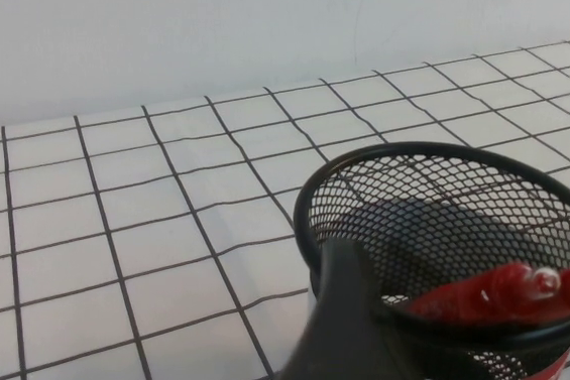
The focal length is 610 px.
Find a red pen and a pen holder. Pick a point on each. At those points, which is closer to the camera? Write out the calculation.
Red pen: at (505, 293), depth ≈ 12.9 cm
Pen holder: at (440, 213), depth ≈ 22.8 cm
Comparison: 12.9 < 22.8
Closer: red pen
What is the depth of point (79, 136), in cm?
42.3
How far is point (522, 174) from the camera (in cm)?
20.7
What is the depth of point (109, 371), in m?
0.256
